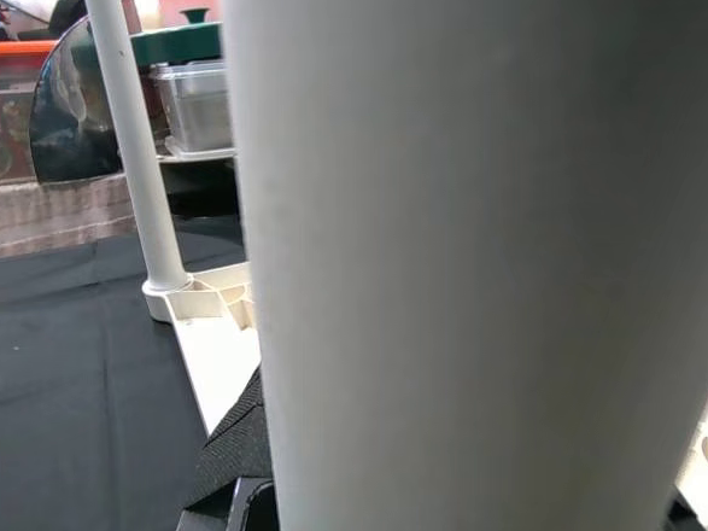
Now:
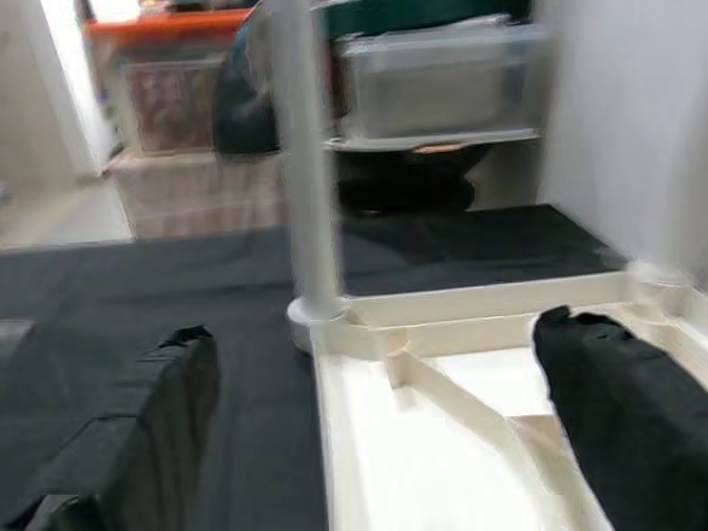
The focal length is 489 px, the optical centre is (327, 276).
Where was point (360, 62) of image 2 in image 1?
[175, 85]
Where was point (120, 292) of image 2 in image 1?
out of view
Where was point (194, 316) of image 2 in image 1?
[53, 314]
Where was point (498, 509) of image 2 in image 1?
hidden
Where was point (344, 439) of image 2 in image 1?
[203, 360]
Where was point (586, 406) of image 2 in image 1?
on the gripper
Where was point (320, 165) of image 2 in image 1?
[154, 164]
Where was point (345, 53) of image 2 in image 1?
[160, 79]
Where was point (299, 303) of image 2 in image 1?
[152, 280]
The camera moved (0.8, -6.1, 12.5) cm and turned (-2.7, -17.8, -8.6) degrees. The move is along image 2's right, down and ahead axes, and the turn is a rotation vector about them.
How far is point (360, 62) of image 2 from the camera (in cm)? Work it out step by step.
In image 1: (175, 85)
Lens distortion: small
With the camera's turn undone = (175, 85) rotated by (2.7, 17.8, 8.6) degrees = (361, 56)
Disparity in y = 56 − 62 = -6 px, too small to triangulate
Depth ≈ 69.0 cm
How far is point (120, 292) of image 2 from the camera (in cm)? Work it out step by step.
In image 1: out of view, so can't triangulate
Depth ≈ 57.8 cm
